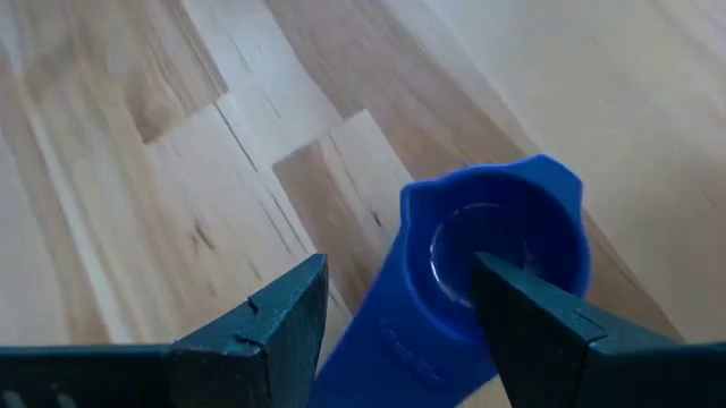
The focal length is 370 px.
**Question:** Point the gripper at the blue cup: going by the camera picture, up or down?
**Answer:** down

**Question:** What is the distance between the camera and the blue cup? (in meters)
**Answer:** 0.105

